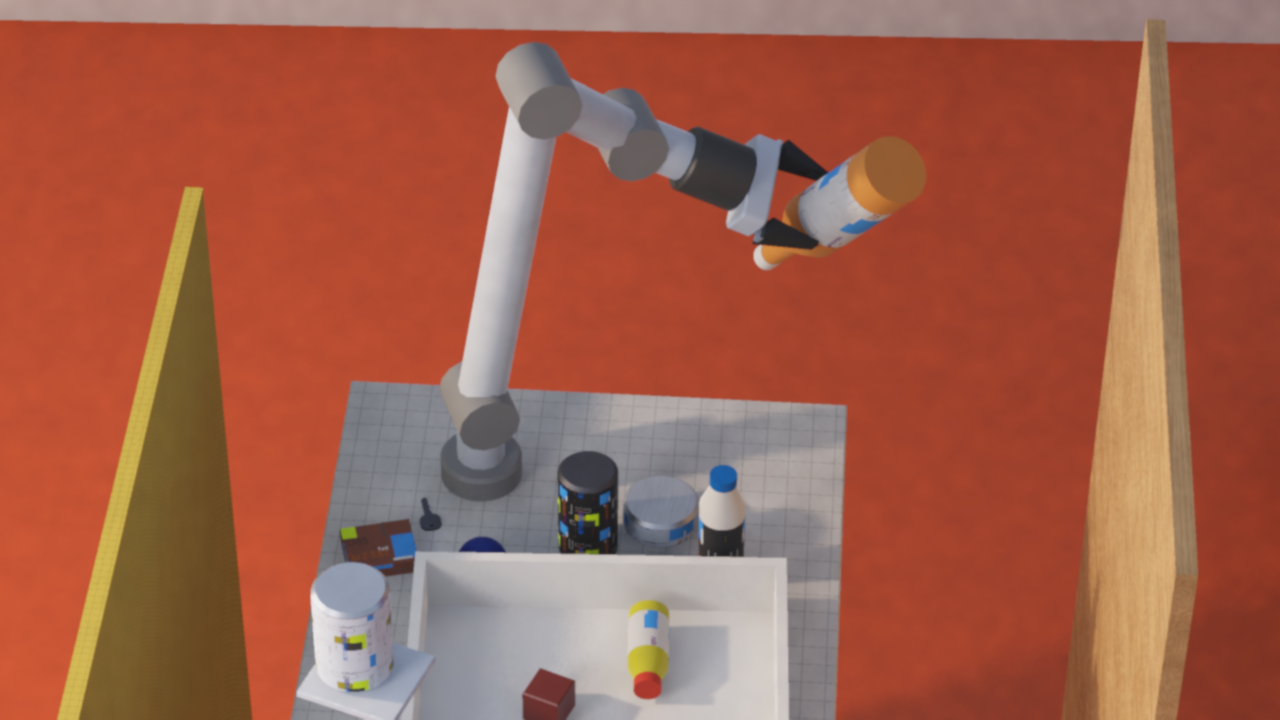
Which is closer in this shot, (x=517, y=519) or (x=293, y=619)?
(x=517, y=519)

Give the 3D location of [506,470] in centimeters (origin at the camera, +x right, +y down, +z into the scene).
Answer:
(-14.9, 12.4, 424.3)

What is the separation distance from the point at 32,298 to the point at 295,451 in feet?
1.810

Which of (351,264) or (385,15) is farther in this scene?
(385,15)

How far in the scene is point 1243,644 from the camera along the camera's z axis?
5.399 m

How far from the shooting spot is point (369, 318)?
19.349 feet

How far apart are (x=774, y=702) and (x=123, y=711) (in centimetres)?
68.7

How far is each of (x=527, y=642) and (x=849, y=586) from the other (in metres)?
1.449

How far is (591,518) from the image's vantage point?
162.39 inches

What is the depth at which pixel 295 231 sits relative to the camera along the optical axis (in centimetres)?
604.9

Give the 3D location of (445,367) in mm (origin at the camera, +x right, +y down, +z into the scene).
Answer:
(-298, 12, 5816)

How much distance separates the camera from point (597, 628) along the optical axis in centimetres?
410.9

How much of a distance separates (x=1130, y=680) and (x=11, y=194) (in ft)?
9.277

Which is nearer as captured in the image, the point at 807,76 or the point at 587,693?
the point at 587,693

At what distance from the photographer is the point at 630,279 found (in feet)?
19.584

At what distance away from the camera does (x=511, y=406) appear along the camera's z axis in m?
4.177

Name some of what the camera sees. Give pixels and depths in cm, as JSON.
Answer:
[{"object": "key", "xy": [429, 518], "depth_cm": 423.1}]

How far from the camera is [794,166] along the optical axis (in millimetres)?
4195
